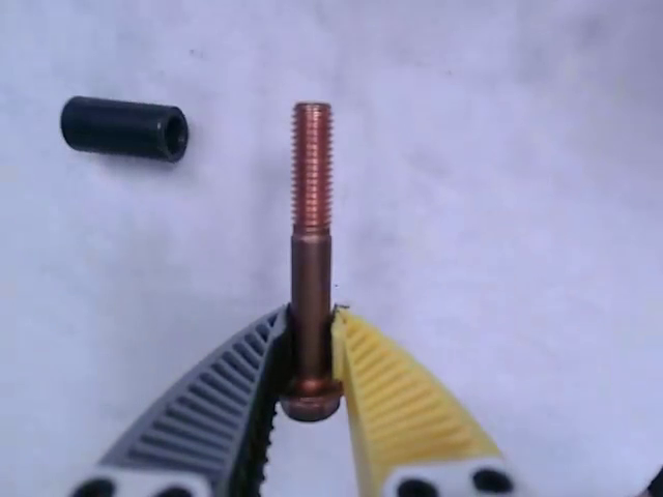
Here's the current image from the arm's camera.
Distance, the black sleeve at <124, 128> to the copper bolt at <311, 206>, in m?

roughly 0.074 m

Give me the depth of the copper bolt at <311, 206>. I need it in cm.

The camera is 11.4 cm from the copper bolt at <311, 206>.

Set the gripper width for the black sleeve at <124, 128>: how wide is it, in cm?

1.7 cm

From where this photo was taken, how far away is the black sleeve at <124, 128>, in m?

Looks like 0.148 m.

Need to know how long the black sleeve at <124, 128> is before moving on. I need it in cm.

3.9 cm end to end.

